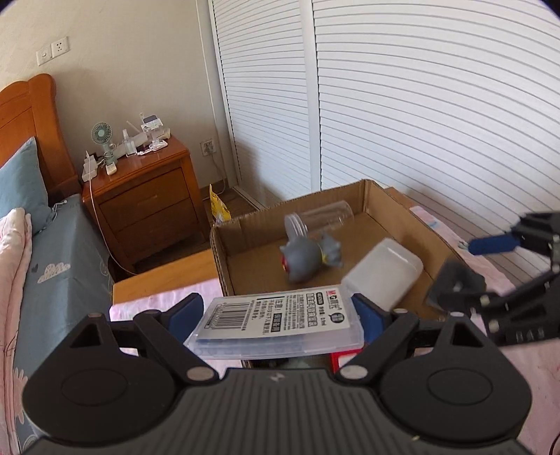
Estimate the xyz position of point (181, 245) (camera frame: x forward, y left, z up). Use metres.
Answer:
(1.220, 0.466, -0.050)

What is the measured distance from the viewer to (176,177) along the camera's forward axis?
98.3 cm

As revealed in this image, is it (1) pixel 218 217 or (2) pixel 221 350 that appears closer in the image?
(2) pixel 221 350

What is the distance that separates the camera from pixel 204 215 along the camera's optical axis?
116.3 cm

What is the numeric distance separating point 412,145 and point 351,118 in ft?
0.61

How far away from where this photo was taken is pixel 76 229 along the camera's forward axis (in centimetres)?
68.2

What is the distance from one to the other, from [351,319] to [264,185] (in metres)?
1.24

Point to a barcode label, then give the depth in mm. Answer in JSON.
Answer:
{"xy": [275, 323], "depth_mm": 123}

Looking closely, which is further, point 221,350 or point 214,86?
point 214,86

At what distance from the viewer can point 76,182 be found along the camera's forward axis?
858 millimetres

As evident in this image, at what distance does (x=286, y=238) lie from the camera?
1.277 feet

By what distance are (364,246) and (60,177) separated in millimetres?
1178

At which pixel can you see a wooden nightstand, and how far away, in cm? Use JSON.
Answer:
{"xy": [146, 203], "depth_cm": 95.9}

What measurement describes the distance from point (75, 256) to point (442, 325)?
0.83 meters

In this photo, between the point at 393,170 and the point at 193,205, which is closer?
the point at 393,170

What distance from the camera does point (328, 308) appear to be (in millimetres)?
129

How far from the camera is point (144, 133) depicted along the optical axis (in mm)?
1038

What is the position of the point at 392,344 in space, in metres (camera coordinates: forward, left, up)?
(0.070, -0.036, -0.034)

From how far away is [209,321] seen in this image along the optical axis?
12.9 cm

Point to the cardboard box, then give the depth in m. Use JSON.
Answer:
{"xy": [223, 276], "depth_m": 0.275}
